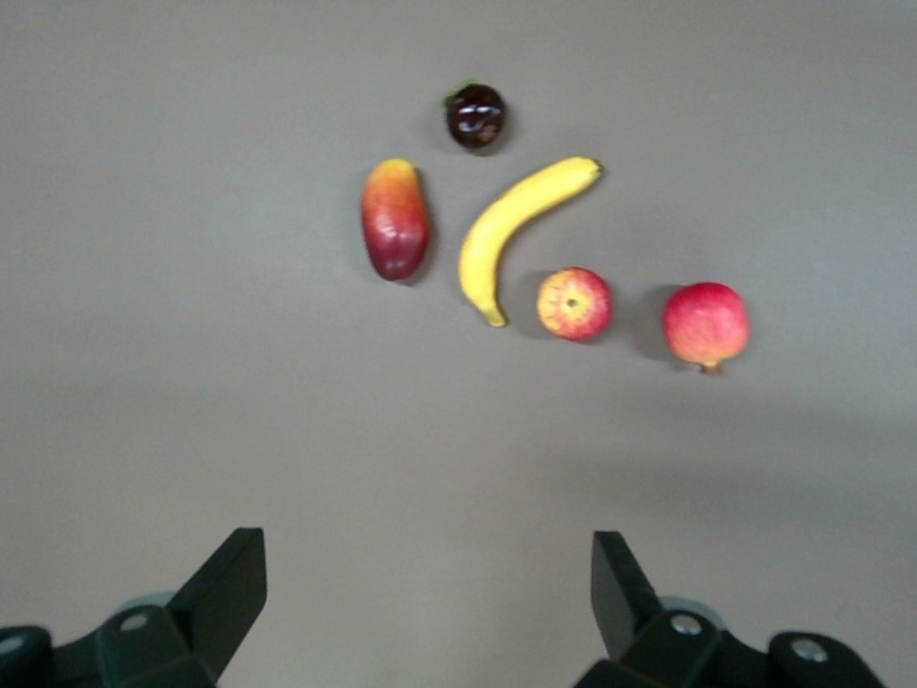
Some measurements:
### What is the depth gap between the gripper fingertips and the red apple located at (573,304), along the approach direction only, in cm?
Something like 36.1 cm.

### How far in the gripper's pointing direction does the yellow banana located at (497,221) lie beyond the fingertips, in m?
Approx. 0.396 m.

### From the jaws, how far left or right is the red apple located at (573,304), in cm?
Something like 11.3 cm to the right.

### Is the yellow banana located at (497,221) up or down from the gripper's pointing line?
You'd move up.

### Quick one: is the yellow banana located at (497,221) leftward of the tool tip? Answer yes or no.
No.

